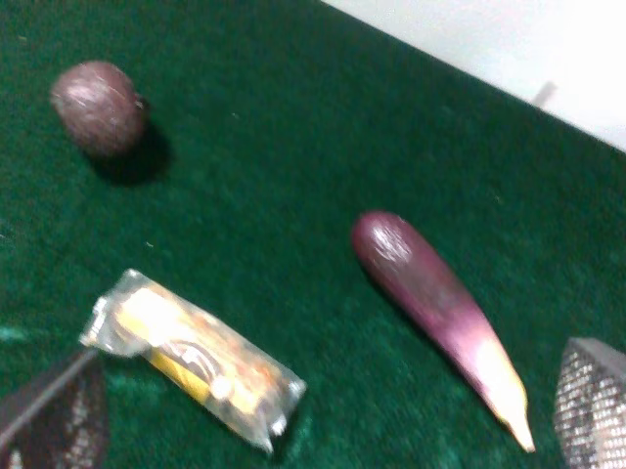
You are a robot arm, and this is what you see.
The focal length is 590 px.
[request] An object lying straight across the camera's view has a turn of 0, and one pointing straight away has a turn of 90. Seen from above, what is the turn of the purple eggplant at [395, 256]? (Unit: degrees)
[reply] 49 degrees
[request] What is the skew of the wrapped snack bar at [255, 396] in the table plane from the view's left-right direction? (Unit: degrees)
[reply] 29 degrees
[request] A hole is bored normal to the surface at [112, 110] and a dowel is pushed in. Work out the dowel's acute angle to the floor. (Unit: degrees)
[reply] 51 degrees
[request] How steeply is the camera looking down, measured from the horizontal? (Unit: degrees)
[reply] 66 degrees
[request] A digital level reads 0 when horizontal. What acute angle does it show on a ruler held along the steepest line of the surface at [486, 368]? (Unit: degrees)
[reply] 27 degrees
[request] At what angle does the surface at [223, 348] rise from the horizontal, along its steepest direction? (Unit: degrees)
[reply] 25 degrees
